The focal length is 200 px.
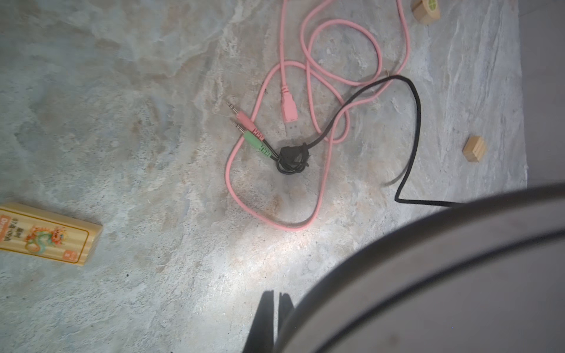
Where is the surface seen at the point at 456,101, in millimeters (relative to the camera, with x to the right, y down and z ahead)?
(299, -131, 321)

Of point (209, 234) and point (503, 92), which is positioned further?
point (503, 92)

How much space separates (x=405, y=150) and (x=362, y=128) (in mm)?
87

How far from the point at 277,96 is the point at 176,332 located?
25.4 cm

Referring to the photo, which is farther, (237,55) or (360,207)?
(360,207)

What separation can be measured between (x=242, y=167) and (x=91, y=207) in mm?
134

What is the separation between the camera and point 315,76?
8.98 inches

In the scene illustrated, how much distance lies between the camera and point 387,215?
11.49 inches

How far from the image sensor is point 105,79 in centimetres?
16.4

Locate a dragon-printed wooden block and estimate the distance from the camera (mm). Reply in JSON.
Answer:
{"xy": [48, 235], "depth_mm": 150}

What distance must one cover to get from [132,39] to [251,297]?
262 millimetres

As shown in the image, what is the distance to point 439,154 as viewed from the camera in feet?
1.05

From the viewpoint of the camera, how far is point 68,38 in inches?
6.04

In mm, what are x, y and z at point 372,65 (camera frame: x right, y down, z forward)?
(130, -149, 256)

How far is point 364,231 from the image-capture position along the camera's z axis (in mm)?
279

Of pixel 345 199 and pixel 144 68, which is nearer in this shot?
pixel 144 68

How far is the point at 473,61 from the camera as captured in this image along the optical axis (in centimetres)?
32.5

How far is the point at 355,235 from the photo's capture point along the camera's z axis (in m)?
0.27
